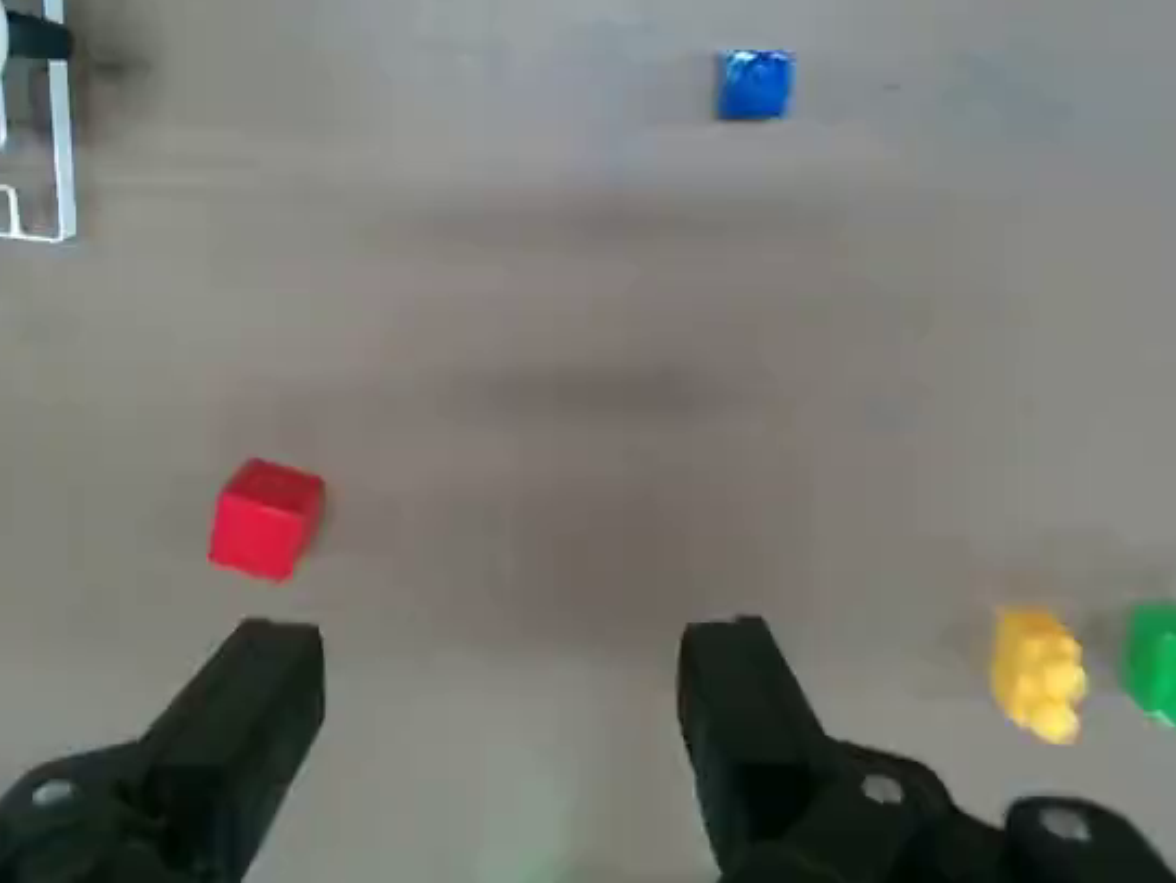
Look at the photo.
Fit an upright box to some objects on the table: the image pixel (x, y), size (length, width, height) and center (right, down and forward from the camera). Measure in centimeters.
- blue cube: [753, 85]; [3.4, 3.4, 4.1]; [8.3, -18.2, 42.1] cm
- red cube: [267, 515]; [5.4, 5.1, 5.2]; [-18.9, 4.5, 50.6] cm

